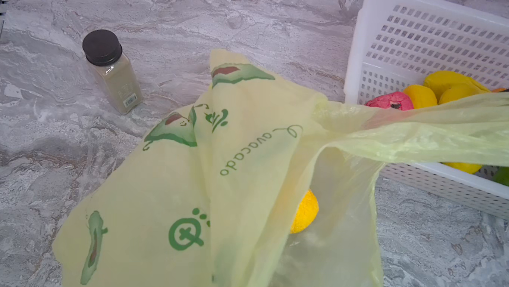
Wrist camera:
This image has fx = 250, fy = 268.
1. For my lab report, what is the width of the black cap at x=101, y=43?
42 mm
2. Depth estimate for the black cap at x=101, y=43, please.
301 mm
